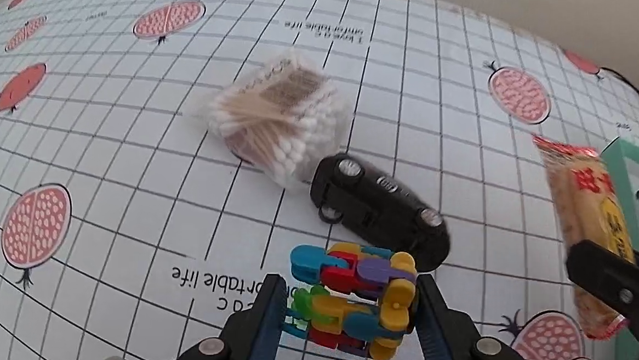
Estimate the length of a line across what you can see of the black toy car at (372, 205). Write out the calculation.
True span ≈ 7.3 cm
Edge pixels: (314, 175), (450, 247)
Apparent span = sqrt((450 - 314)^2 + (247 - 175)^2) = 154 px
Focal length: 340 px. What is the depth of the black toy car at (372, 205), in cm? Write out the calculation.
Depth = focal length * true span / apparent span = 340 * 7.3 / 154 = 16.1 cm
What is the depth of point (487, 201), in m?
0.194
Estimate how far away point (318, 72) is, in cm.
18.2
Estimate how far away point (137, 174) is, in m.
0.175
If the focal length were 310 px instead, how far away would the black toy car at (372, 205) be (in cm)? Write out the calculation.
Depth = focal length * true span / apparent span = 310 * 7.3 / 154 = 14.7 cm
